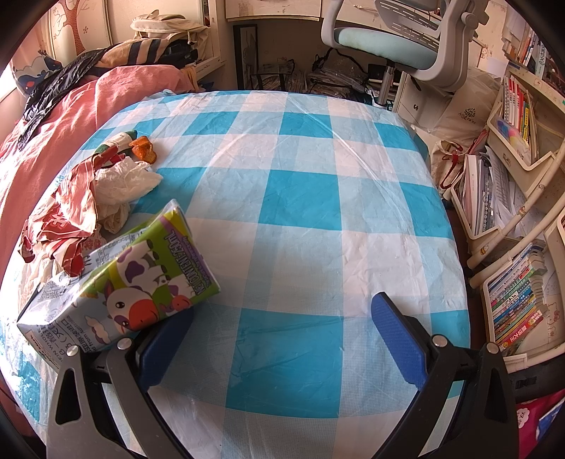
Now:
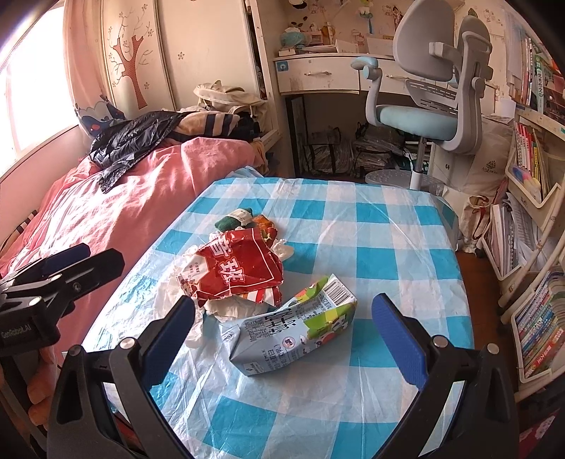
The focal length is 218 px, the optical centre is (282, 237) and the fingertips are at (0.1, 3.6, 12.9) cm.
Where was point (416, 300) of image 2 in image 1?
[375, 274]
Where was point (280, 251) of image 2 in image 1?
[134, 183]
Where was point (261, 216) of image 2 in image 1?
[142, 137]
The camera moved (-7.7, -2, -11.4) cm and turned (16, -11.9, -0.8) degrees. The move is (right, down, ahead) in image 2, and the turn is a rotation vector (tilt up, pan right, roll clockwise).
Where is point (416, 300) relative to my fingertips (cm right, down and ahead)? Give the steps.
Match in image 1: (375, 274)
Lens distortion: too large to triangulate
Depth: about 20.9 cm
Right of the camera: about 15.5 cm
Down from the camera: about 7.4 cm
Offset = (right, down, depth) - fingertips = (15.5, 7.4, 20.9) - (0.1, 3.6, 12.9) = (15.4, 3.8, 8.0) cm
Is that point where the fingertips would close? no
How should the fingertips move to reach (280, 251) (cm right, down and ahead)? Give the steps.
Match in image 1: (134, 183)
Lens distortion: too large to triangulate
Depth: about 27.3 cm
Right of the camera: about -0.2 cm
Down from the camera: about 1.9 cm
Offset = (right, down, depth) - fingertips = (-0.2, 1.9, 27.3) - (0.1, 3.6, 12.9) = (-0.3, -1.7, 14.4) cm
Is that point where the fingertips would close? no
